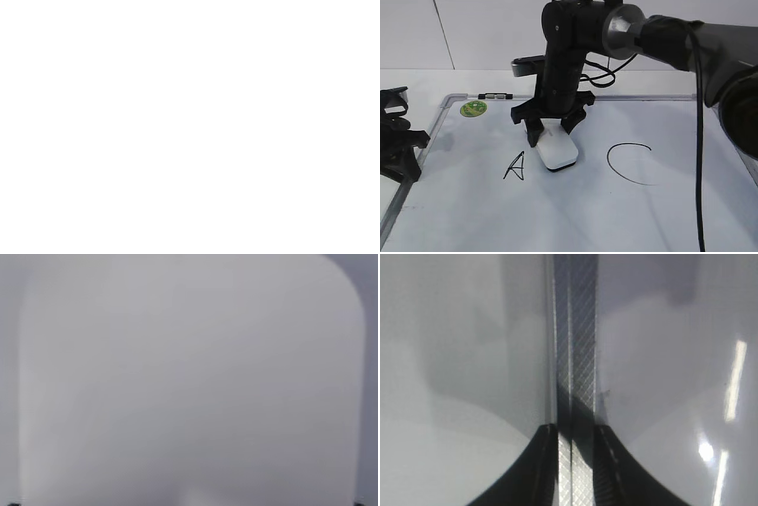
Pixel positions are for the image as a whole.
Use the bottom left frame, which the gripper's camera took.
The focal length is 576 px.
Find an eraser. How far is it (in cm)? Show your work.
Pixel: (191, 416)
Endpoints: (20, 480), (354, 480)
Apparent span = 354 - 20 = 334 px
True span: about 6.1 cm
Depth = focal length * true span / apparent span = 576 * 6.1 / 334 = 10.5 cm
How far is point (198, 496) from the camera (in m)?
0.11
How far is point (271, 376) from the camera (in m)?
0.10
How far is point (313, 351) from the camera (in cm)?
10.3
